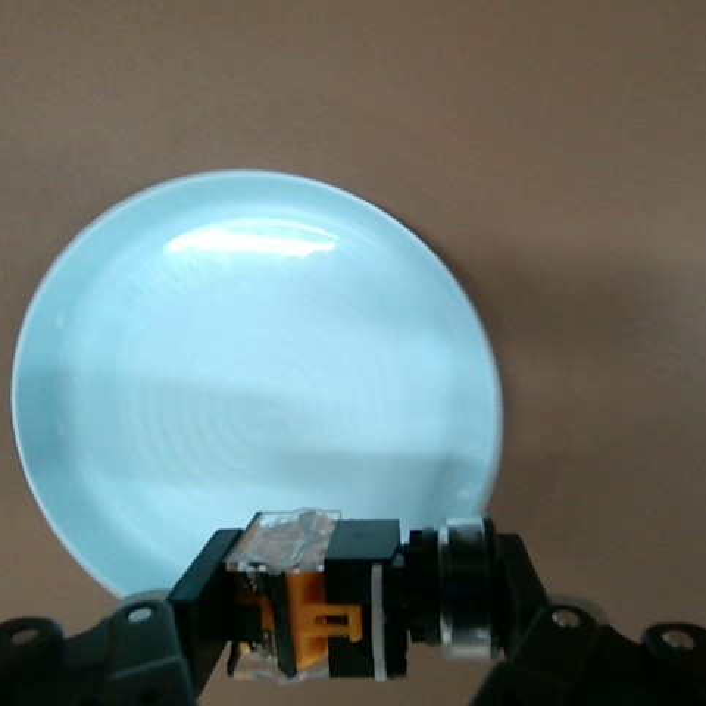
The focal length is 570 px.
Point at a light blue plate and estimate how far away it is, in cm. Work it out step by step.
Location: (246, 344)
Edges: (14, 421), (474, 311)
Size in the image = sqrt((474 - 14)^2 + (421 - 311)^2) = 473 px
Physical size ≈ 18.1 cm
Distance from the camera = focal length * physical size / size in the image = 570 * 18.1 / 473 = 21.8 cm
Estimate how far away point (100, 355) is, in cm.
22.5
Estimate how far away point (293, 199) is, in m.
0.21
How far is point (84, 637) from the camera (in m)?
0.11
